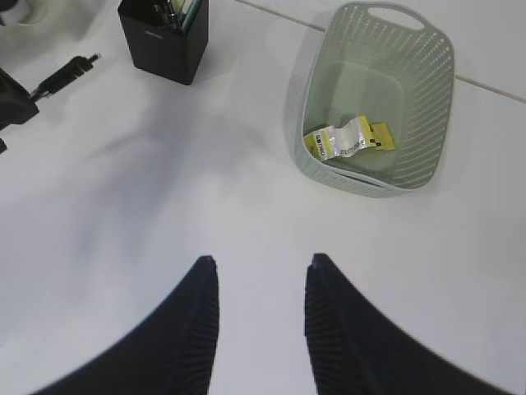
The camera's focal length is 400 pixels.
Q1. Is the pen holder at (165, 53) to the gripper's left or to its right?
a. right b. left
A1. b

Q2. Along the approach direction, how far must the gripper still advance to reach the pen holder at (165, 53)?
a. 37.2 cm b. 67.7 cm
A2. a

